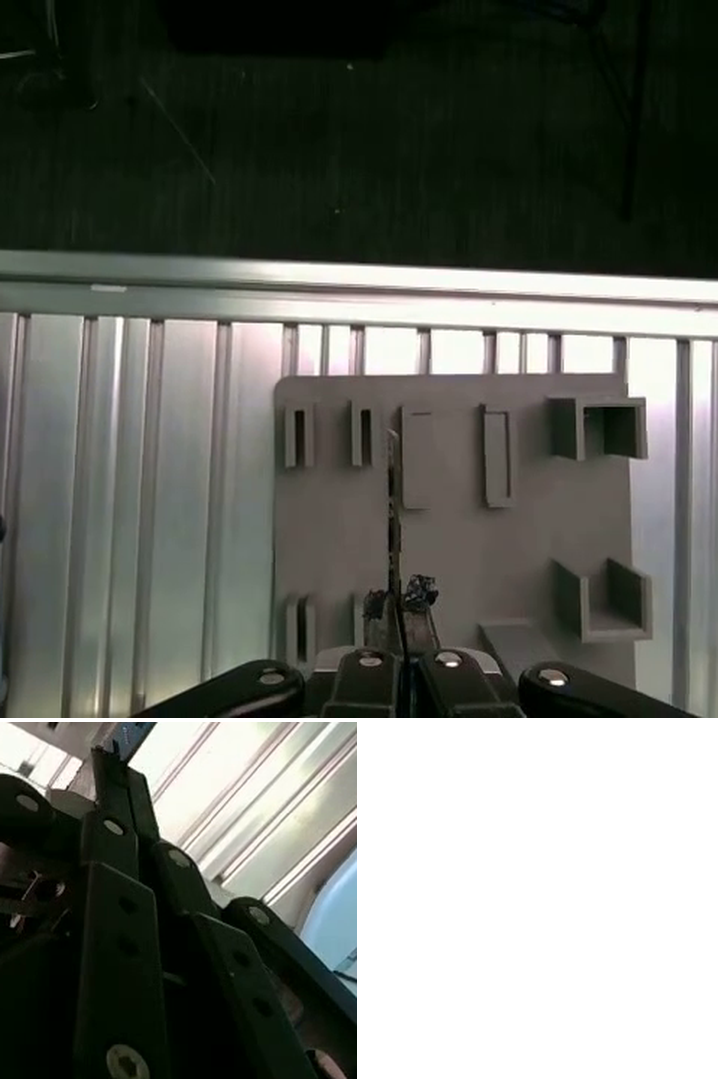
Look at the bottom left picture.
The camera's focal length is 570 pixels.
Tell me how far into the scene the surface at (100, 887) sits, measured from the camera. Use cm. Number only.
9.4
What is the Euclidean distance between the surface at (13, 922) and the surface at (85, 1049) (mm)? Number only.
48
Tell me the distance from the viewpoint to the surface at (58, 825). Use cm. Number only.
11.6
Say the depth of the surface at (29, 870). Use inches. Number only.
4.2
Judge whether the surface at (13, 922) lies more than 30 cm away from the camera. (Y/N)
N
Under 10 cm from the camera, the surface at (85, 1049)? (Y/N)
Y
